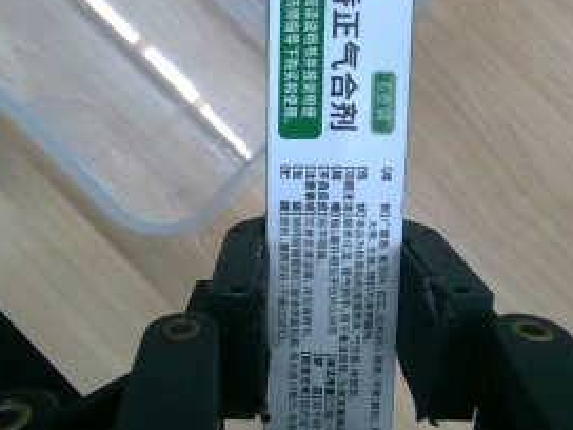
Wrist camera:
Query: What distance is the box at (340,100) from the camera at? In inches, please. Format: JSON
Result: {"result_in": 3.6}
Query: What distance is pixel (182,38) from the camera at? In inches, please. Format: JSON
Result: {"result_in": 13.4}
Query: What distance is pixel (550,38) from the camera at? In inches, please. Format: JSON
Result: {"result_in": 14.5}
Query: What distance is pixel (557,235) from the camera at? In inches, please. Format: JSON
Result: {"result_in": 13.7}
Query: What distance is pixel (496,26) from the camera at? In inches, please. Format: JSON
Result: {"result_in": 14.4}
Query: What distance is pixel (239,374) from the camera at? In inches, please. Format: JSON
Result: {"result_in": 3.0}
